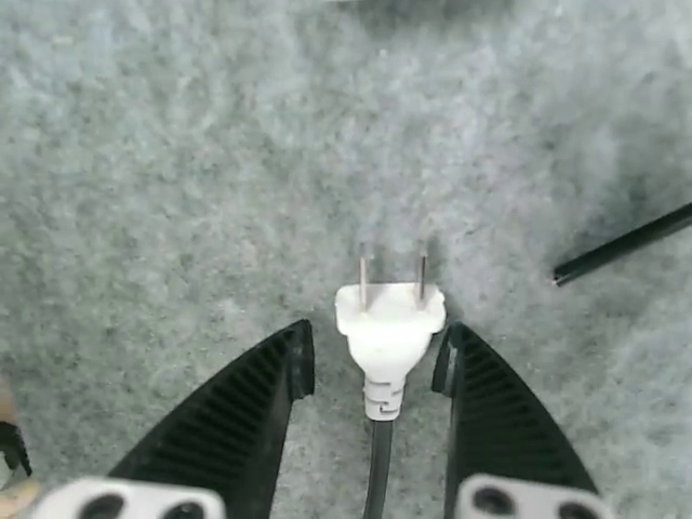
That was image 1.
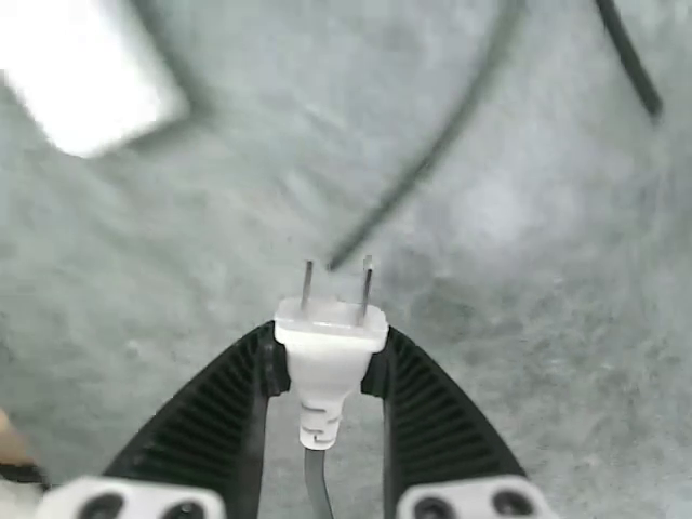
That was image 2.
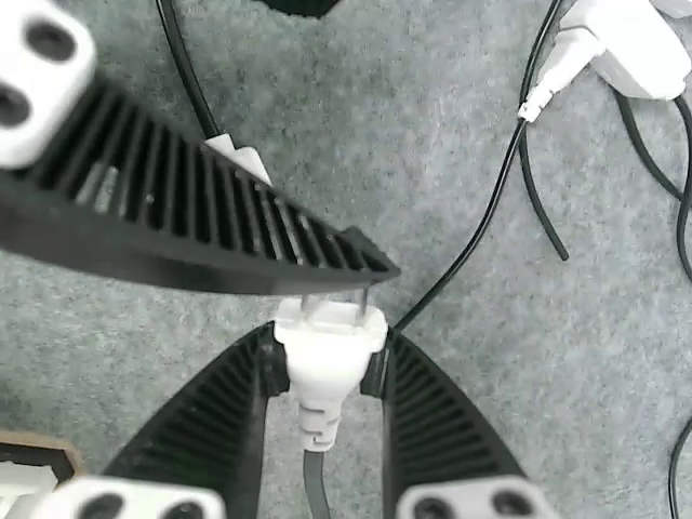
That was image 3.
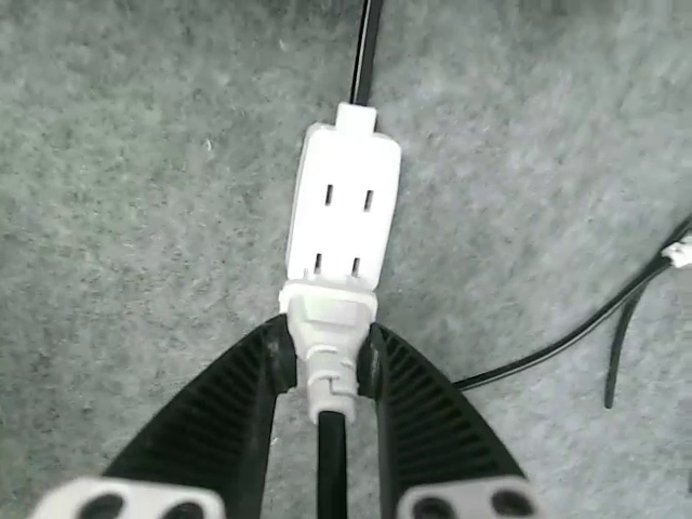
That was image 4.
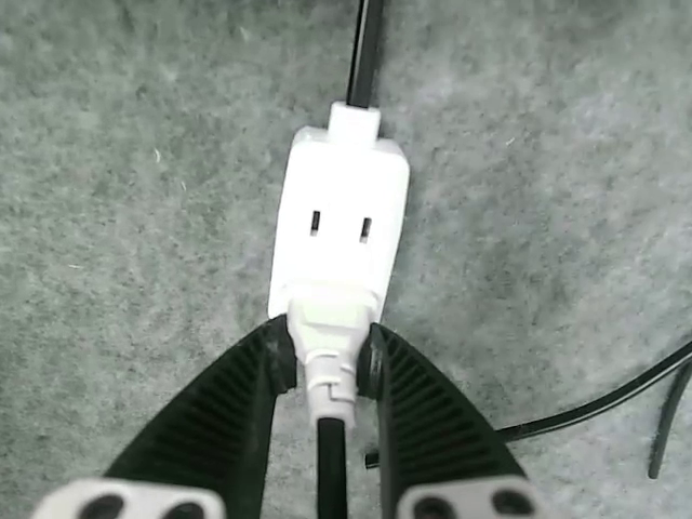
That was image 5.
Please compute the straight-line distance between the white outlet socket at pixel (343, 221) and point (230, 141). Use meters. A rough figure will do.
0.04
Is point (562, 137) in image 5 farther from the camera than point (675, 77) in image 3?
no
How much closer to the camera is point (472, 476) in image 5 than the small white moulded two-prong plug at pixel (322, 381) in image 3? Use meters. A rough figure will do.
0.03
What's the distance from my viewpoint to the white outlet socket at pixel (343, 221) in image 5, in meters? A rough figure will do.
0.12
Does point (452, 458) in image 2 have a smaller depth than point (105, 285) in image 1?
yes
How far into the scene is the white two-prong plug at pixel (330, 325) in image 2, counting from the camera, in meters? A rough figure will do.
0.11
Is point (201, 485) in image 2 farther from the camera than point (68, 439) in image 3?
no
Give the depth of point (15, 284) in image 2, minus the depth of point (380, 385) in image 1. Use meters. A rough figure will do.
0.04
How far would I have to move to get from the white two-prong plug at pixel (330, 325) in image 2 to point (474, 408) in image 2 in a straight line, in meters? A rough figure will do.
0.04
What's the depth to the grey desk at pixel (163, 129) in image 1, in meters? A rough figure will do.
0.10
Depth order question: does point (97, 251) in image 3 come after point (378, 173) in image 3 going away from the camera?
no
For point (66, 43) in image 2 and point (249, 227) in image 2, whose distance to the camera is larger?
point (249, 227) in image 2
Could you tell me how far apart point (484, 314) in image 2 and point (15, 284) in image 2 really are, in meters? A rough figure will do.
0.16
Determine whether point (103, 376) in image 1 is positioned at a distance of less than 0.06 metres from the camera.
no
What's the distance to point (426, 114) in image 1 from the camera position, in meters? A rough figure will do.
0.10
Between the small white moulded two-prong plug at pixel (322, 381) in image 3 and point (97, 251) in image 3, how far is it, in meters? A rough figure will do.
0.06
